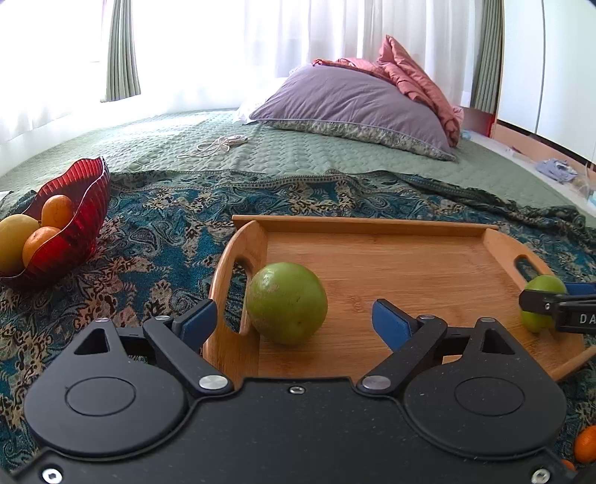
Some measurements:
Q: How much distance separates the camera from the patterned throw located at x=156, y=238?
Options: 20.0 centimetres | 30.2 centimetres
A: 30.2 centimetres
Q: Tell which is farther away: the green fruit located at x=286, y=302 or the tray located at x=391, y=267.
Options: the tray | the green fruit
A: the tray
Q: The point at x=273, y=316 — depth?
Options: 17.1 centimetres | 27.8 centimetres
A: 17.1 centimetres
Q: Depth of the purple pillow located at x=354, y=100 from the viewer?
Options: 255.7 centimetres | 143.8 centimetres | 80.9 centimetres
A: 80.9 centimetres
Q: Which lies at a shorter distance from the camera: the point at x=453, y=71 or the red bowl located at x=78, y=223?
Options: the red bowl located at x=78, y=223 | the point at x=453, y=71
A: the red bowl located at x=78, y=223
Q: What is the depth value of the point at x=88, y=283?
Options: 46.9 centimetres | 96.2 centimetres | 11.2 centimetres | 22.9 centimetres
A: 22.9 centimetres
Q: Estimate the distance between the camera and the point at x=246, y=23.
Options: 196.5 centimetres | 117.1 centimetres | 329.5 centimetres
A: 117.1 centimetres
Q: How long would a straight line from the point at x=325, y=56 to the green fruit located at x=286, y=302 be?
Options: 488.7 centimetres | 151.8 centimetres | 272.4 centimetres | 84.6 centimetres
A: 151.8 centimetres
